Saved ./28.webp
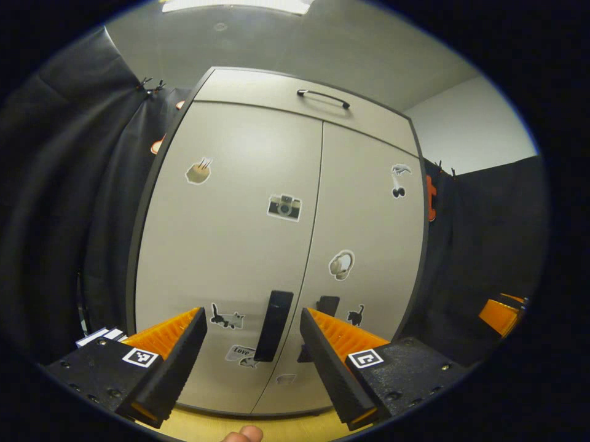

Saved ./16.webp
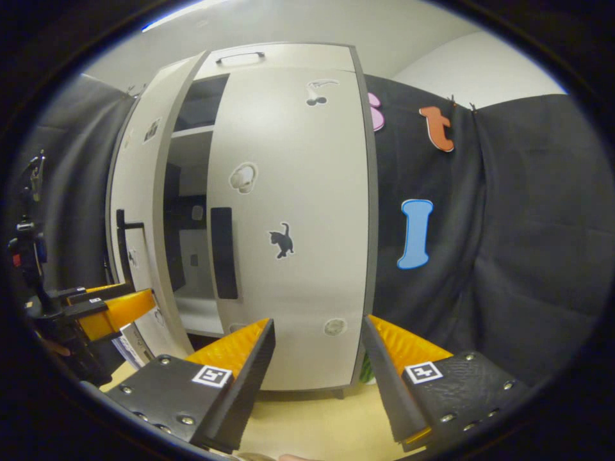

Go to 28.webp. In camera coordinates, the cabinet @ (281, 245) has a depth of 246 mm.
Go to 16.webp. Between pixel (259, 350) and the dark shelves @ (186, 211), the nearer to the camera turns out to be pixel (259, 350).
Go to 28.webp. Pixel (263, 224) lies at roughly 245 mm from the camera.
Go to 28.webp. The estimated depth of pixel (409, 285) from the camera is 289 mm.
